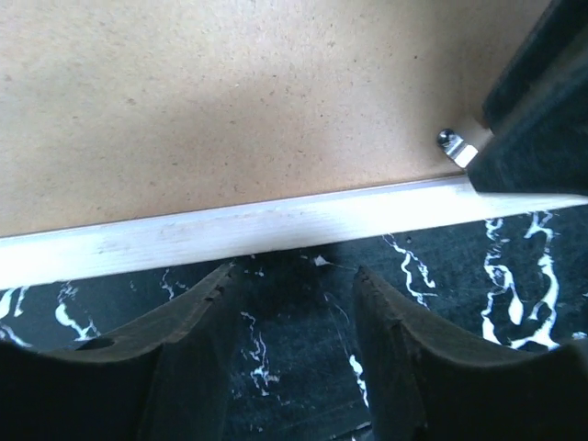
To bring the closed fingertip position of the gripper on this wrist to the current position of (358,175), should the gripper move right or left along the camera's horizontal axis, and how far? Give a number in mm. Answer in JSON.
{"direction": "right", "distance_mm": 22}

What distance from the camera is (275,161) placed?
13.8 centimetres

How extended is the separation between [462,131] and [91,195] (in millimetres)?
131

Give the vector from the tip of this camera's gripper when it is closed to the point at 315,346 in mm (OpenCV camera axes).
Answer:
(9, 38, 31)

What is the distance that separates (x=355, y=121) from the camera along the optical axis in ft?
0.45

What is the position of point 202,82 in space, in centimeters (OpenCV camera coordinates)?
(-2.9, -4.4, 12.7)

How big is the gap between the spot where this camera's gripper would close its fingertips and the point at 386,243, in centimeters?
4.2

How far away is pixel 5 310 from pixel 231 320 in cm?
10.0

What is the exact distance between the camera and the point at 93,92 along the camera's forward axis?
125 millimetres

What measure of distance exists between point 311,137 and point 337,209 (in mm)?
27

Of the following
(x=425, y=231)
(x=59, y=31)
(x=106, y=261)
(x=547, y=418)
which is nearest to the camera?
(x=547, y=418)

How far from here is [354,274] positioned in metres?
0.17

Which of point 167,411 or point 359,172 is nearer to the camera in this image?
point 167,411

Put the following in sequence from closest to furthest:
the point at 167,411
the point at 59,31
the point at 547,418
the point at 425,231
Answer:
1. the point at 547,418
2. the point at 167,411
3. the point at 59,31
4. the point at 425,231

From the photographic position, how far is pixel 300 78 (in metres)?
0.13

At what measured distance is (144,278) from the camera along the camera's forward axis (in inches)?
6.30

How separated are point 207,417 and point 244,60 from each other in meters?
0.10

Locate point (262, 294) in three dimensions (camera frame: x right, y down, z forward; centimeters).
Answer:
(-1.3, 3.1, 16.8)

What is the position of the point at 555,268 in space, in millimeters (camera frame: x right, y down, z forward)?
(121, 22, 179)

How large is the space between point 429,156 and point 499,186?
1.33 inches

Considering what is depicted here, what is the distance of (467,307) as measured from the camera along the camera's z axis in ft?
0.59

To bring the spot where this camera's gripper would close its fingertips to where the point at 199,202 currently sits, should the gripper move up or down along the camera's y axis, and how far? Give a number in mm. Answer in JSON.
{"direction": "up", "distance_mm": 25}

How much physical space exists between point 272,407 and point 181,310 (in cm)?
11.6

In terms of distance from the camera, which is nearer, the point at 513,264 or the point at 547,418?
the point at 547,418

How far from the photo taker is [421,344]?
2.93 inches

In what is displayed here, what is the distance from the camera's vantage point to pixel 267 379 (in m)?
0.18
